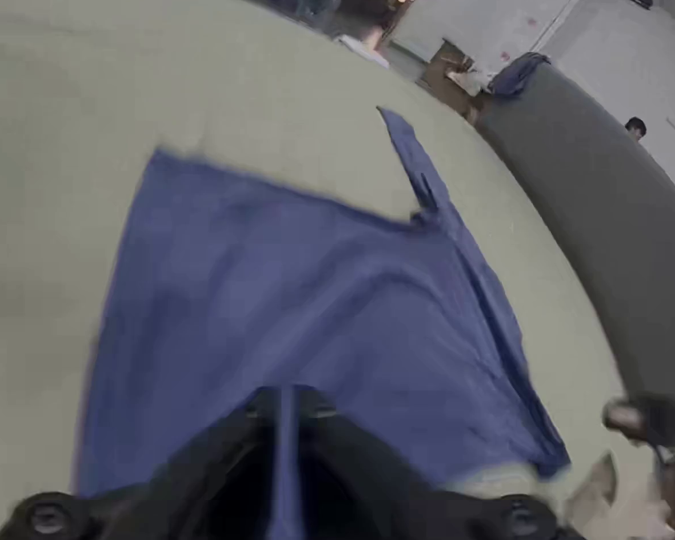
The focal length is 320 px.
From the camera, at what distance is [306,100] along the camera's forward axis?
1.854 ft

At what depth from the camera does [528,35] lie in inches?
213.05

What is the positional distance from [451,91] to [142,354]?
5.01m

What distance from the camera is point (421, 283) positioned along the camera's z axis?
382mm

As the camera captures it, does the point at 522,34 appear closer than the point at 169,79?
No

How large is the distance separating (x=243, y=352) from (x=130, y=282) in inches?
4.07

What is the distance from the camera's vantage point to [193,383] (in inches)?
8.00

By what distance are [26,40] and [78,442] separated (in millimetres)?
580

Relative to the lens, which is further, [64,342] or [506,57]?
[506,57]

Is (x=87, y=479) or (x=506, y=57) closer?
(x=87, y=479)

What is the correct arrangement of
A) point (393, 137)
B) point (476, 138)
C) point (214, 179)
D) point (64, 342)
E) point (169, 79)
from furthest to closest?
point (476, 138) → point (393, 137) → point (169, 79) → point (214, 179) → point (64, 342)

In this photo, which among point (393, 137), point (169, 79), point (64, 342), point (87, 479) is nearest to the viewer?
point (87, 479)

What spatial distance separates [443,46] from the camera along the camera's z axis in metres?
4.46

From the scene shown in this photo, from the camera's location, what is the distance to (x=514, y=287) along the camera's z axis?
1.929ft

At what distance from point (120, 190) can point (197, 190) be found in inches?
3.01

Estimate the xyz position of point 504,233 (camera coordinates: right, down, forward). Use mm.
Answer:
(407, -80, 730)

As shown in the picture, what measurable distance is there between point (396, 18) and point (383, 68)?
6.64 meters

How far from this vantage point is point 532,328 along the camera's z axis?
1.787ft

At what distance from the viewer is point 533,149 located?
46.32 inches

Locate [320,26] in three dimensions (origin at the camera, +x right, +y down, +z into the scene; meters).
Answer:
(-0.108, -3.362, 3.691)

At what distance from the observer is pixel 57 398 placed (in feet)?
0.48

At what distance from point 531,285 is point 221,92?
71.5 centimetres

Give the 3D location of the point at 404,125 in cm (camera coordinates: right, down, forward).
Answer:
(18.1, -36.0, 76.6)
